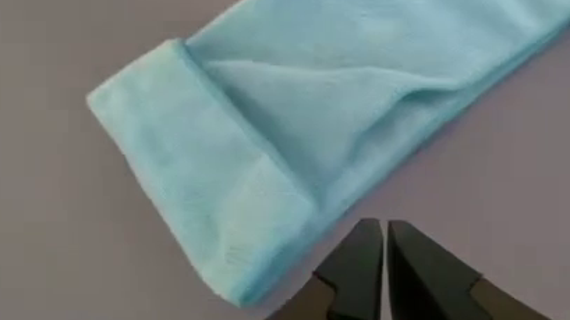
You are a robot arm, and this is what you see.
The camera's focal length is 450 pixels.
### Is it the case that the spot at pixel x=75, y=34 lies farther from the camera than the spot at pixel x=137, y=146? Yes or no?
Yes.

### How far off is the spot at pixel x=538, y=194 from the spot at pixel x=169, y=287? Measure in centimeters.
21.0

### Which is more close to camera, the spot at pixel x=60, y=156 or the spot at pixel x=438, y=206?
spot at pixel x=438, y=206

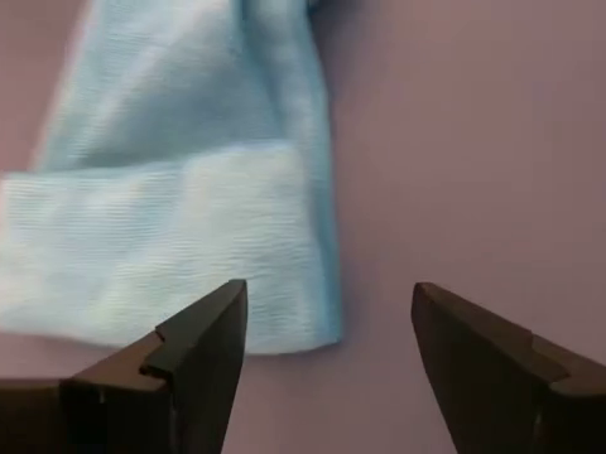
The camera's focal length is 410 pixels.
### Is it the case that the spot at pixel x=438, y=215 lies farther from the camera than the spot at pixel x=95, y=310? Yes or no?
No.

### How far off is the spot at pixel x=352, y=402 from the spot at pixel x=549, y=257? Measure in centimeters.
7.9

### Which is more close to camera, the spot at pixel x=352, y=402 or the spot at pixel x=19, y=395?
spot at pixel x=19, y=395

